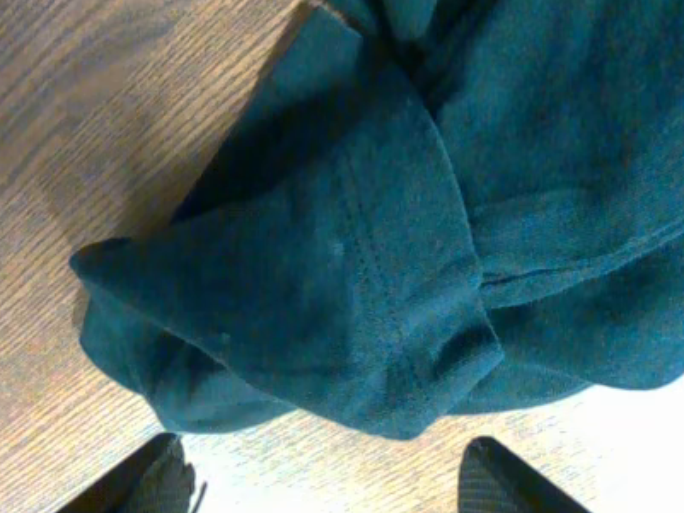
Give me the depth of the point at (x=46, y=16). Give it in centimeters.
16.5
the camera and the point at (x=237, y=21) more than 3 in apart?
yes
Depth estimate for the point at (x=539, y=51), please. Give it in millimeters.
118
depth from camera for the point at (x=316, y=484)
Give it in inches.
8.4
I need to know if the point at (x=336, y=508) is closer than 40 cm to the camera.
yes
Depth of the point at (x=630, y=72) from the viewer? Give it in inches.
4.3
